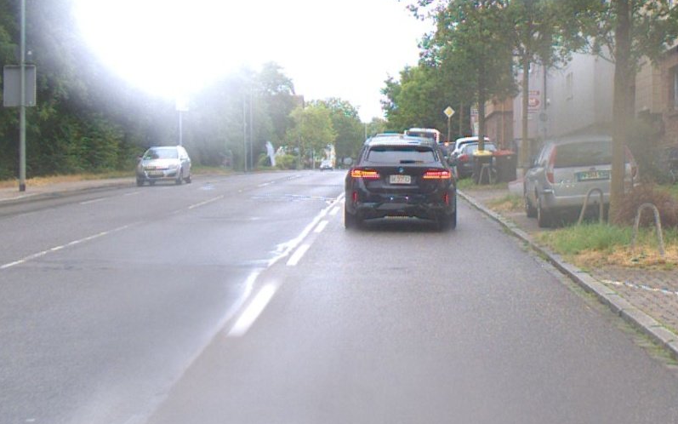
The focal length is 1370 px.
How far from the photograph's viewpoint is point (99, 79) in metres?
67.1

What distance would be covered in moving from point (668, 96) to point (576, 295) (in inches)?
1090

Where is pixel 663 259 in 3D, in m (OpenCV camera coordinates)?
(3.81, 0.53, 16.00)

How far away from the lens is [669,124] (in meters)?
39.7

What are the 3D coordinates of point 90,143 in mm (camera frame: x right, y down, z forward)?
(-11926, -3152, 66921)

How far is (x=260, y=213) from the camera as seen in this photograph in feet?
88.8

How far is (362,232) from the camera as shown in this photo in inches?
873

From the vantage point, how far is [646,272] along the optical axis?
15105 millimetres

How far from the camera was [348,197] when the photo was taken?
73.0ft

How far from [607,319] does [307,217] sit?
14456 millimetres

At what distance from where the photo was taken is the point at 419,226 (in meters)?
22.7

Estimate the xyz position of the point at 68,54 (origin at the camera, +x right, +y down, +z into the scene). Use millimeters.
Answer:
(-10514, -5884, 54030)

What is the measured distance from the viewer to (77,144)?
6511 centimetres

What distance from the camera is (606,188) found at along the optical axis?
74.6ft
